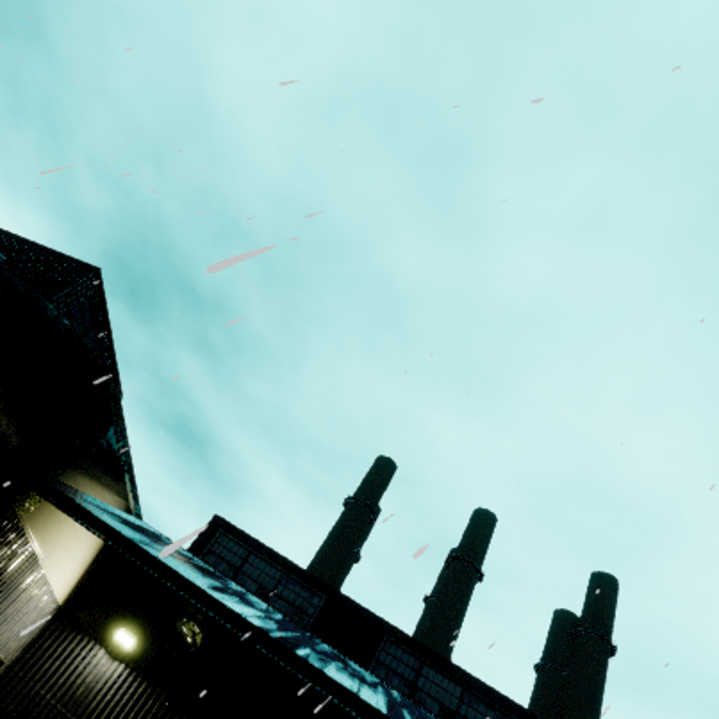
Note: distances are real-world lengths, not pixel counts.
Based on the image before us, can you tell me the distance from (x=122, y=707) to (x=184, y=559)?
3.74 metres

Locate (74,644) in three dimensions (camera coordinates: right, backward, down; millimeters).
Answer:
(-6611, -12763, 6579)

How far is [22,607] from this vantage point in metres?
11.7

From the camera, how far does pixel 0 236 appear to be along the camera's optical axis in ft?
45.7

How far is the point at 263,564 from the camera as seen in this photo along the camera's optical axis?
18.2m

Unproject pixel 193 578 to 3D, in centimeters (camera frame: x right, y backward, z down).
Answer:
(-267, -899, 349)

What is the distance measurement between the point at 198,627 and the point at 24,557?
4.58m

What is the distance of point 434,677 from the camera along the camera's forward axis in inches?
669

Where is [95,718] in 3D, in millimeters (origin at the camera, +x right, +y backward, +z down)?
(-5670, -11931, 7650)

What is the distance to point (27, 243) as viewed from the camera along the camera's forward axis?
1390 centimetres

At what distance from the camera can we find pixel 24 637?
1230 cm

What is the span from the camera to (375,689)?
10.5m

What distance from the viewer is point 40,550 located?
11.4 metres

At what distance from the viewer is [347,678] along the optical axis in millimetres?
9127

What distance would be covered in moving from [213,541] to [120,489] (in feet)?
18.7
